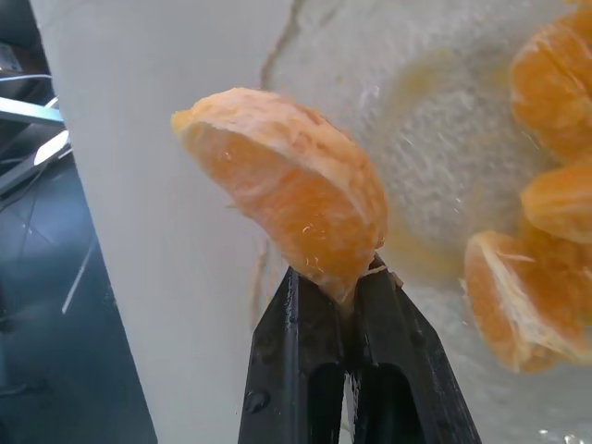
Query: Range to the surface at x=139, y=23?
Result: 0.235 m
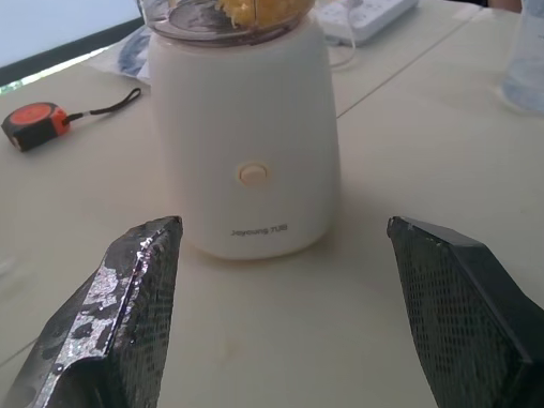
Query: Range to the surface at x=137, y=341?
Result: 0.065 m
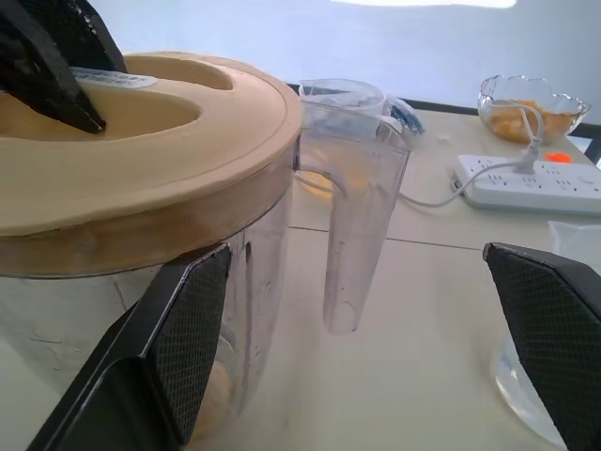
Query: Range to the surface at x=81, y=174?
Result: 0.089 m
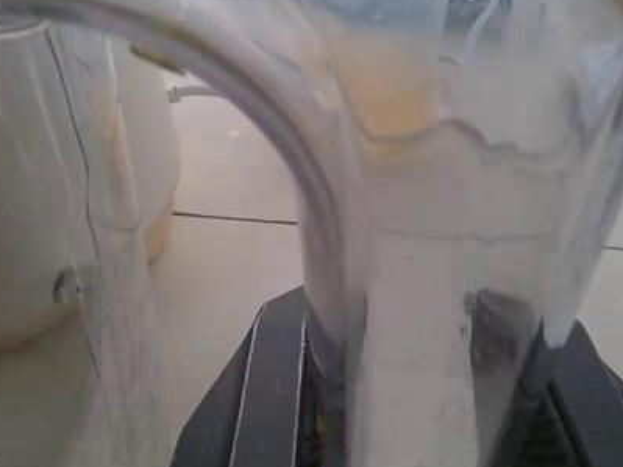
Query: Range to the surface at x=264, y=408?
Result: 0.064 m
